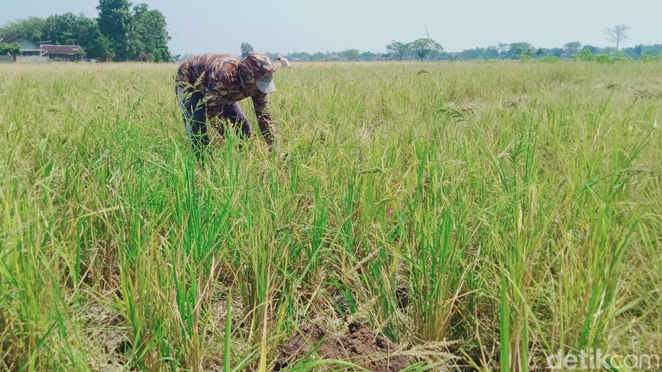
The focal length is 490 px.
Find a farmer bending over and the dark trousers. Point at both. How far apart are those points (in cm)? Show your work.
Farmer bending over: pixel (224, 94), depth ≈ 399.3 cm
Dark trousers: pixel (200, 120), depth ≈ 415.7 cm
Gap across the image ≈ 30.5 cm
Depth gap = 415.7 - 399.3 = 16.4 cm
Straight-line distance = √(gap across the image² + depth gap²) = √(30.5² + 16.4²) = 34.6 cm
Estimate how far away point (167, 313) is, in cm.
184.4
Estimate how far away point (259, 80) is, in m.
3.863
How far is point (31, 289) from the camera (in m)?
1.744
